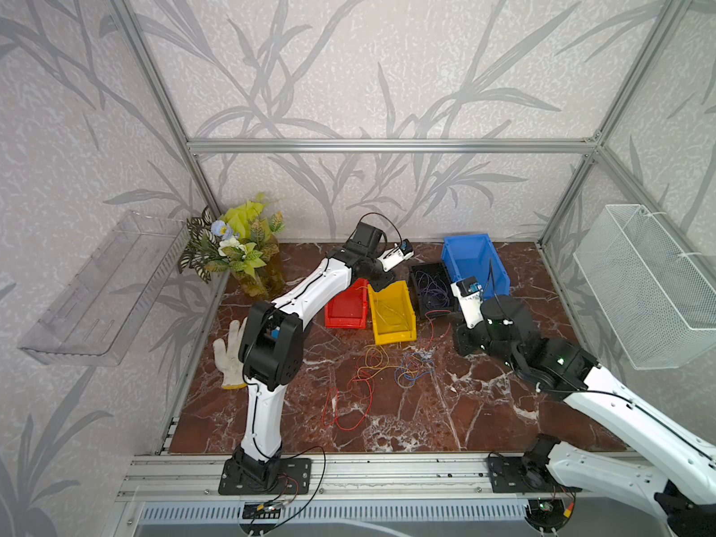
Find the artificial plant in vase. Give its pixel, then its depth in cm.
(241, 241), 90.2 cm
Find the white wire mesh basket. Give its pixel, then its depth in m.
(660, 316), 0.632 m
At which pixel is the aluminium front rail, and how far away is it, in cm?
(168, 476), 76.8 cm
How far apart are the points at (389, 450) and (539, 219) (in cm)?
94.1
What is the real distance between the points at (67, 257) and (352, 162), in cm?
72.5
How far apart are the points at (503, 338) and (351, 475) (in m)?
0.509
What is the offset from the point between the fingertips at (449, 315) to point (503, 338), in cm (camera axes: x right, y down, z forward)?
4.0, 0.7, -20.1
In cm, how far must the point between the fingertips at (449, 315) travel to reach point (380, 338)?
27.4
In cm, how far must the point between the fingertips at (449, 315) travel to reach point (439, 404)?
28.1
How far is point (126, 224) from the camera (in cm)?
76.2
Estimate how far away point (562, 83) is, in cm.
86.3
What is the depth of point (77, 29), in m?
0.635
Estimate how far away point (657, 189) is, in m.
0.792
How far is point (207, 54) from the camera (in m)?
0.800
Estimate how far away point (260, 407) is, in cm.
58.1
